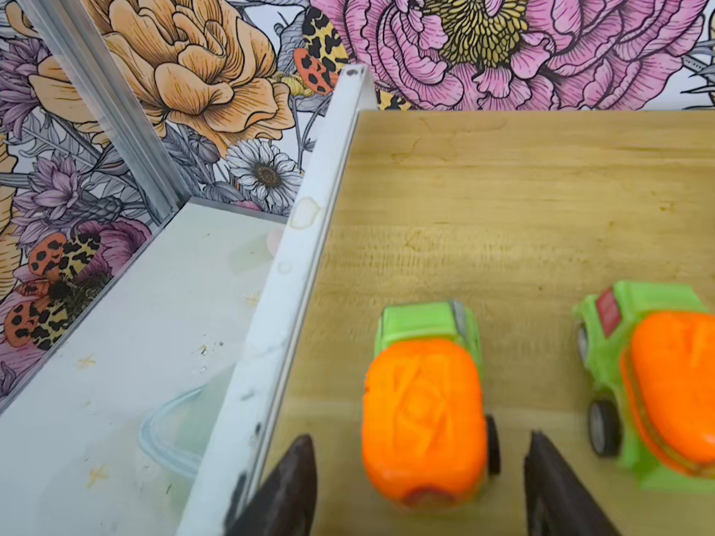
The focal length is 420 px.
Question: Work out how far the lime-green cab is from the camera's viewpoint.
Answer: 0.104 metres.

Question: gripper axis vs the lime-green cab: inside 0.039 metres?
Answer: Yes.

